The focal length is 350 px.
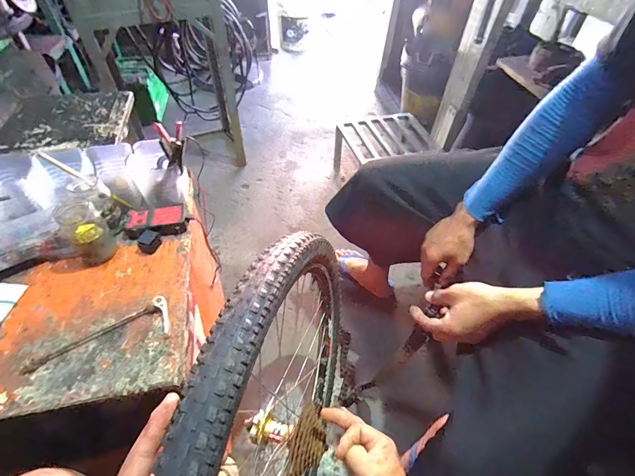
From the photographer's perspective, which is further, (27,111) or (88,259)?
(27,111)

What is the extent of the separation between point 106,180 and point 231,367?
1.731ft

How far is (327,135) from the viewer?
1.77m

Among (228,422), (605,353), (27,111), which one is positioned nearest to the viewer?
(228,422)

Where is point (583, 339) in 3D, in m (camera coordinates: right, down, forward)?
(0.339, 0.130, 0.452)

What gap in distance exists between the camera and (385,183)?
0.79 metres

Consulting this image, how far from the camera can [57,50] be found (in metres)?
1.46

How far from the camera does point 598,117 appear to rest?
1.583 ft

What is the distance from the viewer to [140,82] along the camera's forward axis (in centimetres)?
168.3

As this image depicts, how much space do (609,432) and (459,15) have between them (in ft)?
5.33

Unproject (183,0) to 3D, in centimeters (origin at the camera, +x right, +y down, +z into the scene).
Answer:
(-40.3, -71.3, 104.7)

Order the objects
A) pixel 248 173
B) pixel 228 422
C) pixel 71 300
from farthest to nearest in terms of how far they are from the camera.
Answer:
pixel 248 173 > pixel 71 300 > pixel 228 422

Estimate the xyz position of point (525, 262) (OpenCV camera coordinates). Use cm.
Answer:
(34.2, 4.0, 58.4)

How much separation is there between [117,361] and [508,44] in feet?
5.83

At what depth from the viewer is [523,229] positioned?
1.908ft

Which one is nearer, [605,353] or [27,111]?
[605,353]

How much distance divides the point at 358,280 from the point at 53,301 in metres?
0.75

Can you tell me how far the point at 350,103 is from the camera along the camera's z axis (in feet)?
7.49

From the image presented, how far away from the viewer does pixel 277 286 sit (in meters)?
0.39

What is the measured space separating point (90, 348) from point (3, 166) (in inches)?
18.59

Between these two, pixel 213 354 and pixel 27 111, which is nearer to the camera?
pixel 213 354

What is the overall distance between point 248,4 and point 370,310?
1836 millimetres

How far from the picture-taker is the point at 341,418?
512 millimetres
